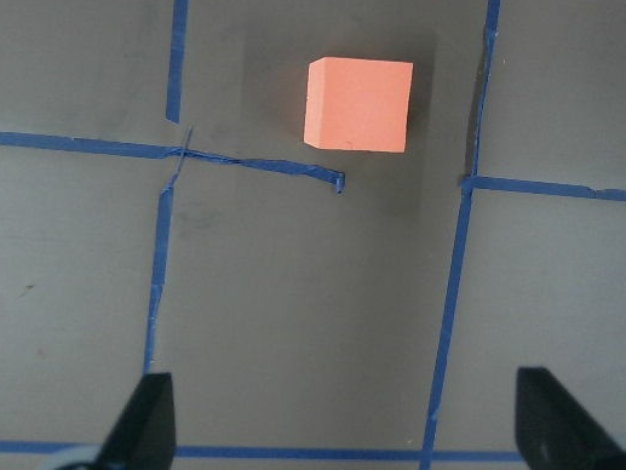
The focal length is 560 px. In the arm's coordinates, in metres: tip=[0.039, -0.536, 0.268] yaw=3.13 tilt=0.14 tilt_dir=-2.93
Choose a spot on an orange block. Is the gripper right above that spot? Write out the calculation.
Orange block: at (357, 97)
Where the gripper would land: (268, 230)
Gap right in the image ≈ 0.057 m
Gap up in the image ≈ 0.097 m
Image right, in the arm's axes = (cos(yaw), sin(yaw)) = (cos(3.13), sin(3.13)) = (-1.000, 0.012)
Image up, in the arm's axes = (-sin(yaw), cos(yaw)) = (-0.012, -1.000)
Move = gap right * image right + gap up * image up = 0.057 * (-1.000, 0.012) + 0.097 * (-0.012, -1.000) = (-0.058, -0.096) m
New position = tip + move = (0.039, -0.536) + (-0.058, -0.096) = (-0.019, -0.632) m
Length of the move = sqrt((-0.058)^2 + (-0.096)^2) = 0.112 m
Lined up (within 0.02 m)? 0.112 >= 0.02, so no
